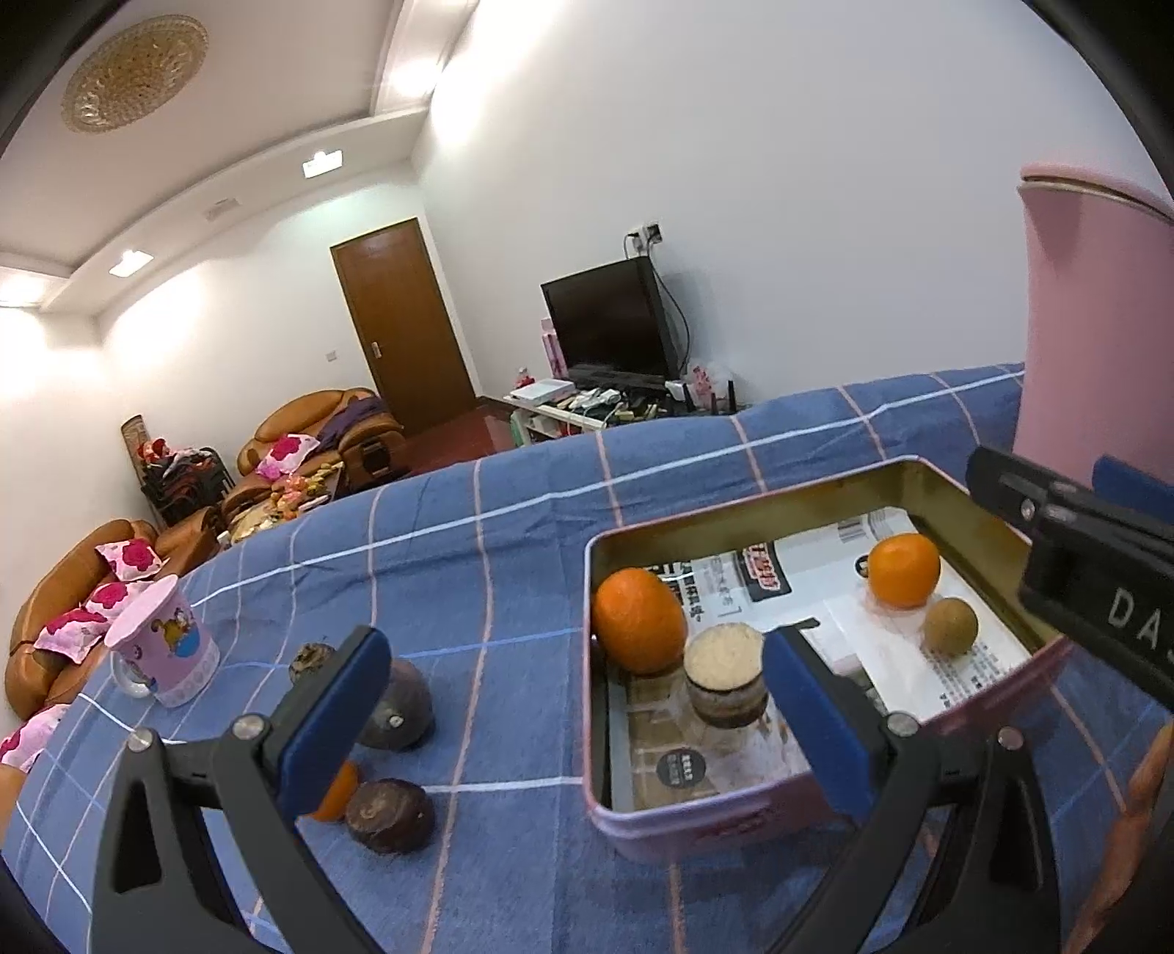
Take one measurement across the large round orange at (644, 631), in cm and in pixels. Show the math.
Real size ≈ 4.8 cm
Edges: (611, 574), (666, 668)
Apparent size = sqrt((666 - 611)^2 + (668 - 574)^2) = 109 px
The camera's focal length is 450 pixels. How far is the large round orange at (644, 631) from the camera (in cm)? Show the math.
Depth = focal length * real size / apparent size = 450 * 4.8 / 109 = 19.8 cm
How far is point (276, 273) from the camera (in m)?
3.094
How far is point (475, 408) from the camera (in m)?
4.438
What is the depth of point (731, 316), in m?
1.298
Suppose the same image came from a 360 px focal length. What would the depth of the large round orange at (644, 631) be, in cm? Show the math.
Depth = focal length * real size / apparent size = 360 * 4.8 / 109 = 15.9 cm
